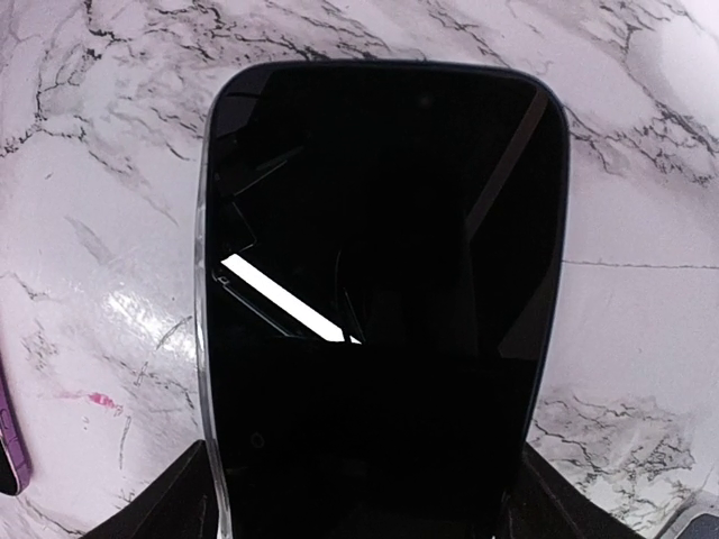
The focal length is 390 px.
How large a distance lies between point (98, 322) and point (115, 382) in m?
0.018

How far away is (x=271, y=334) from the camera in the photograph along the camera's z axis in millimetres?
88

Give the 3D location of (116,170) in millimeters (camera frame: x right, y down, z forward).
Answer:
(-61, -25, 86)

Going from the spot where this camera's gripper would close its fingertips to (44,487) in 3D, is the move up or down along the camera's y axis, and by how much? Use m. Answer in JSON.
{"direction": "down", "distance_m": 0.032}

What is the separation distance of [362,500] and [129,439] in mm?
70

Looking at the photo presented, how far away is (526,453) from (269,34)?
4.71 inches

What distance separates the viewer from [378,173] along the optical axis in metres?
0.085

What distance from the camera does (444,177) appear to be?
85mm

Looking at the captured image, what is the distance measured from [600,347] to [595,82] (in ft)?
0.252

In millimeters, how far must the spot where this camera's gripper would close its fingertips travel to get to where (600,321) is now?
79

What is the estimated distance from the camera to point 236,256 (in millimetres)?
87

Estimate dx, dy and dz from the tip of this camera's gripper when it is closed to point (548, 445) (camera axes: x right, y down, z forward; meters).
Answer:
(0.059, 0.003, 0.005)

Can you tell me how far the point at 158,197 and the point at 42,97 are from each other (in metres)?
0.055

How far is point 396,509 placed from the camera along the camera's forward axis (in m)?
0.090

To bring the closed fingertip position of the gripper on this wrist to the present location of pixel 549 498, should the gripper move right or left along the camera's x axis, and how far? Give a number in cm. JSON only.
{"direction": "right", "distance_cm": 3.9}

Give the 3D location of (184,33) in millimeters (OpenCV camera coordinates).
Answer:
(-43, -61, 82)

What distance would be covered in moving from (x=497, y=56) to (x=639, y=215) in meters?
0.062

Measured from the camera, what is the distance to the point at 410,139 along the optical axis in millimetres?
84

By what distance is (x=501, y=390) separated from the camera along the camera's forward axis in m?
0.090

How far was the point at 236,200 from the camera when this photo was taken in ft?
0.282

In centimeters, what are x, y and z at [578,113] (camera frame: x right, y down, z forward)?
(6.2, -4.2, 8.8)

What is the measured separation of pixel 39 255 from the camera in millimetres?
88
